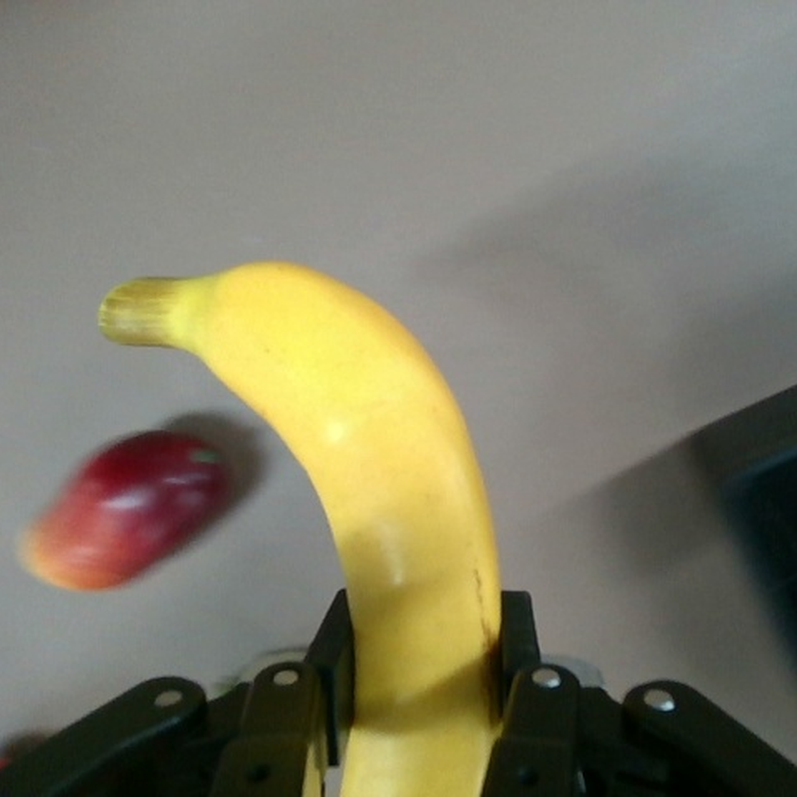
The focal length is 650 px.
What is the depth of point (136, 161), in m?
0.34
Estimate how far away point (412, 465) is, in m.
0.13
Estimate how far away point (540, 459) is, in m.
0.34
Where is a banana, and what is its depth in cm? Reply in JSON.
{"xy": [354, 394], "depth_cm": 13.0}
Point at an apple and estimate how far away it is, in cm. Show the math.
Location: (143, 493)
Opposite edges: (54, 584), (200, 438)
Size in pixels = sqrt((200 - 54)^2 + (584 - 438)^2) = 206 px
Physical size ≈ 10.6 cm
Depth = focal length * physical size / size in pixels = 650 * 10.6 / 206 = 33.4 cm
